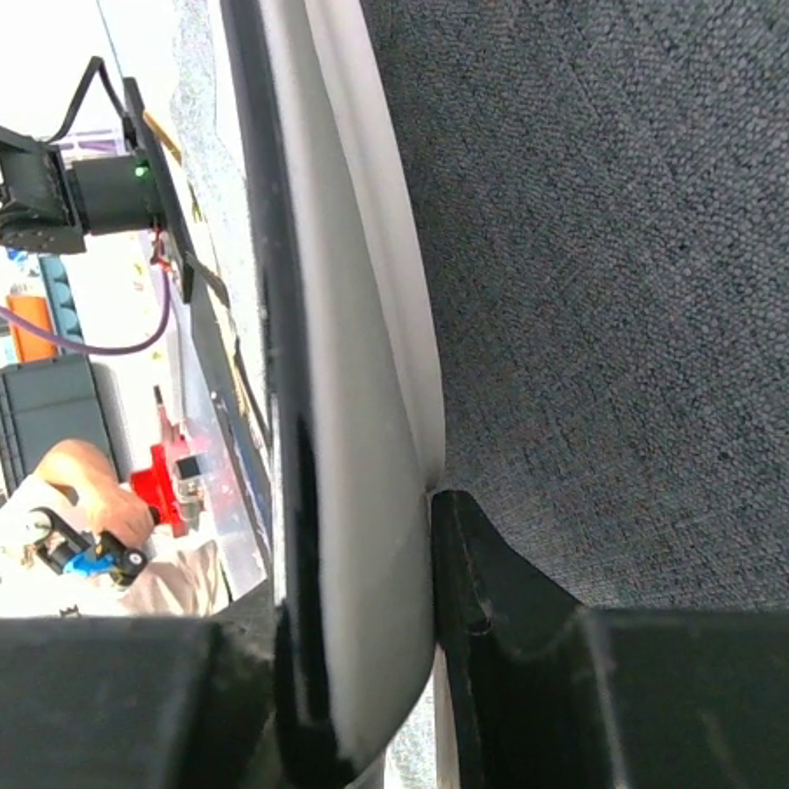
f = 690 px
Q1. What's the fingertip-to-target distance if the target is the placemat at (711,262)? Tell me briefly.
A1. From the end effector fingertips to the placemat at (711,262) it is 3.1 in.

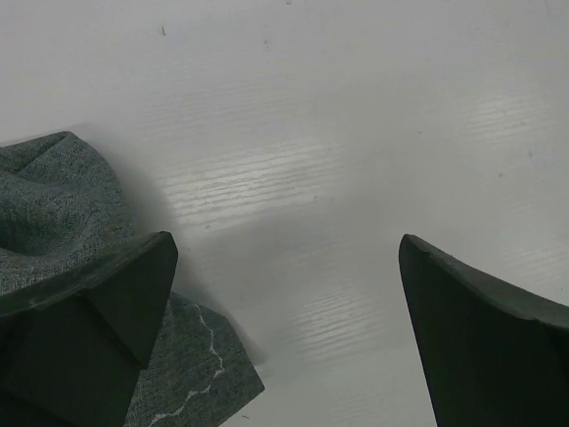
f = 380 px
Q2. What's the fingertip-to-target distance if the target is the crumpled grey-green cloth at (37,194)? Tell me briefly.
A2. From the end effector fingertips to the crumpled grey-green cloth at (37,194) it is 5.6 in.

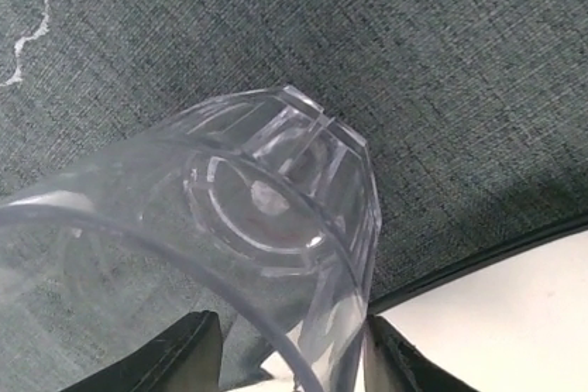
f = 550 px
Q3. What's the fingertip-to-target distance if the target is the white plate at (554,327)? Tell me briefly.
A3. From the end effector fingertips to the white plate at (554,327) it is 2.9 in.

